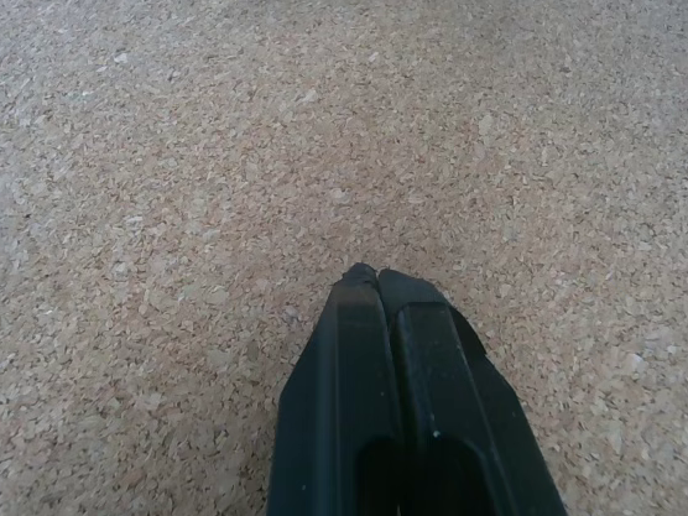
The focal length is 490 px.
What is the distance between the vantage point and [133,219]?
118 millimetres

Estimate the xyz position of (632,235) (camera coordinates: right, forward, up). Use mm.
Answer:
(69, 116, 5)

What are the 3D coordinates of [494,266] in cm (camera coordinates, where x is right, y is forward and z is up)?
(3.4, 11.2, -0.2)

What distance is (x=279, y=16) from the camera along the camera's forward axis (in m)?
0.16

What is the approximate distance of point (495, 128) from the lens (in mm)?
134

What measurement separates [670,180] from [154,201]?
0.13 meters

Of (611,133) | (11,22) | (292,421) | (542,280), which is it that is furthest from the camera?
(11,22)

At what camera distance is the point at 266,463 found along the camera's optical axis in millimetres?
91

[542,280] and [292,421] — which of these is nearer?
[292,421]

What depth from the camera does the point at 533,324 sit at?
10.5 centimetres

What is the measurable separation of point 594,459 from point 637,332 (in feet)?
0.10

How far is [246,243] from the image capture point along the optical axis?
115 mm

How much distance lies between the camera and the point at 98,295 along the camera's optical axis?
4.25 inches

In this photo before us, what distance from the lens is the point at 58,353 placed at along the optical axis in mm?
101

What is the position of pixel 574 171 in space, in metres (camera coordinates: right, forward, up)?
(0.060, 0.126, 0.023)

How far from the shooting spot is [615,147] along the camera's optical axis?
130mm

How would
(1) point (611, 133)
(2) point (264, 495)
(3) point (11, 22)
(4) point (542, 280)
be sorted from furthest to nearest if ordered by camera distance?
1. (3) point (11, 22)
2. (1) point (611, 133)
3. (4) point (542, 280)
4. (2) point (264, 495)

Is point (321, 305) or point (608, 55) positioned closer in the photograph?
point (321, 305)

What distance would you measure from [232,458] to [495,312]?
0.06 m

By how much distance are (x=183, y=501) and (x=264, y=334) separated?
0.113ft

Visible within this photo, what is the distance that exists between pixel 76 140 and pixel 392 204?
89mm

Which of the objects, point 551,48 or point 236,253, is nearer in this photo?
point 236,253

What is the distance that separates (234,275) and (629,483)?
0.09m
